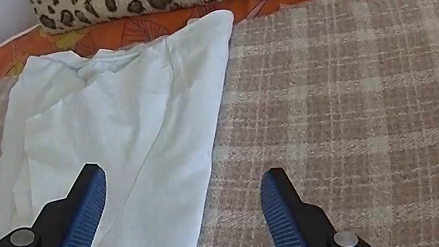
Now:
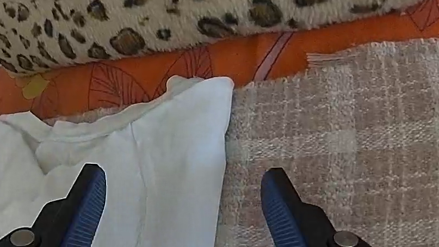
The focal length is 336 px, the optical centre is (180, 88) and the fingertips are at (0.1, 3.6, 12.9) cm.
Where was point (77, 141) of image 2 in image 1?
[116, 60]
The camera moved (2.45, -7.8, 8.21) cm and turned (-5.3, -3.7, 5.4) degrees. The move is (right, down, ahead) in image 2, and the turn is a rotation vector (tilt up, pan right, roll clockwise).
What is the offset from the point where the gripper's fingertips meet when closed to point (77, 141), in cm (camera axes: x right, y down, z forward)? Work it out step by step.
Match in image 1: (116, 60)
Lens distortion: small
Corrected for the turn = (116, 60) rotated by (5.3, 3.7, -5.4) degrees = (134, 34)
Parallax in y = 34 - 141 = -107 px
Pixels from centre = 34 - 88 = -54 px
Depth = (focal length * move down - pixels from centre * move ahead) / parallax = (336 * (-7.8) - (-54) * 8.21) / (-107) = (-2620.8 - (-443.34)) / (-107) = -2177.46 / (-107) = 20.4 cm
Right of the camera: about -6.5 cm
Down from the camera: about 3.4 cm
From the fingertips = (right, down, depth) - fingertips = (-6.5, 3.4, 20.4) - (0.1, 3.6, 12.9) = (-6.6, -0.2, 7.5) cm
Between the fingers? no
